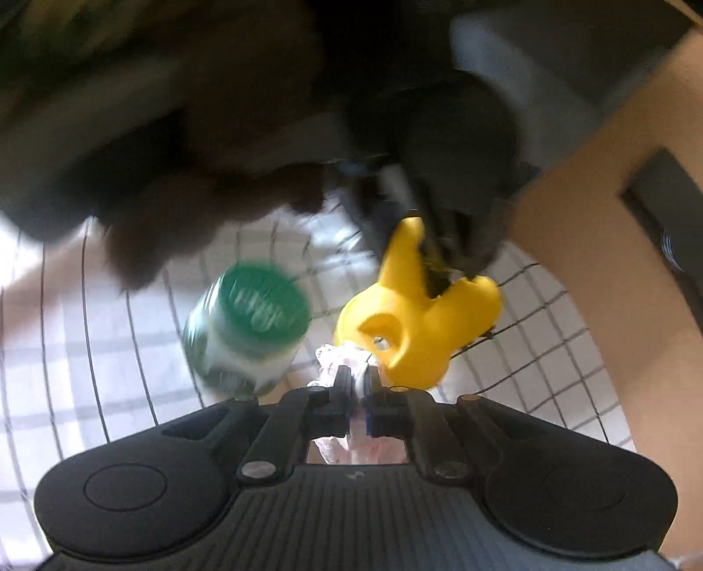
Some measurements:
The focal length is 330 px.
- the surface at column 337, row 548 distance to camera (millimeters): 38
- greater camera distance (the surface at column 625, row 421, the surface at column 235, row 355): surface at column 625, row 421
- the surface at column 88, row 352 depth value (millimeters): 184
- farther item, the surface at column 571, row 226 vs the surface at column 162, row 350: surface at column 571, row 226
- the surface at column 226, row 286 depth (millimeters): 192
